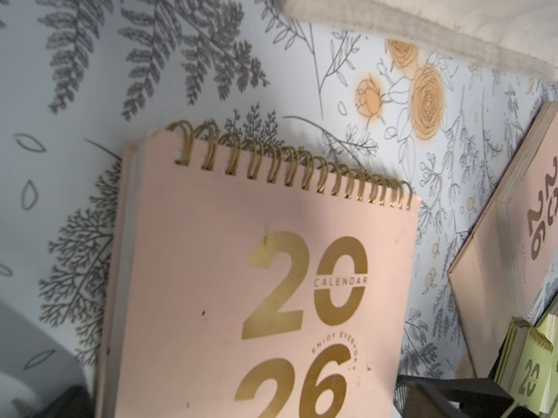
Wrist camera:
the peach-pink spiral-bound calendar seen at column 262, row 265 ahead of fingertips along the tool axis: 3 centimeters
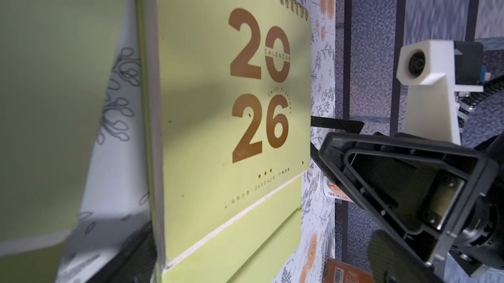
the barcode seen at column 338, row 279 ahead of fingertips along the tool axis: 15 centimeters
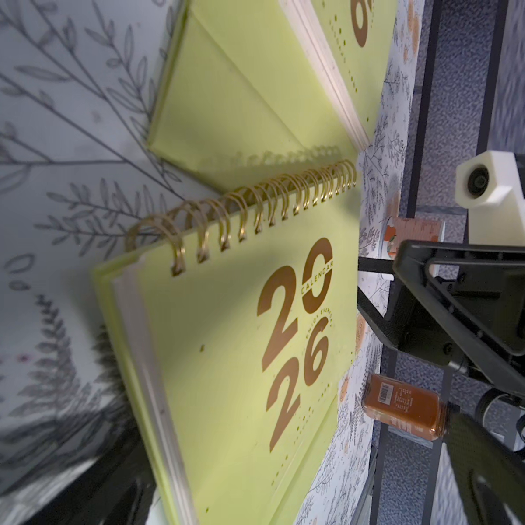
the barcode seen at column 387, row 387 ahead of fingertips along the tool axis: 20 centimeters
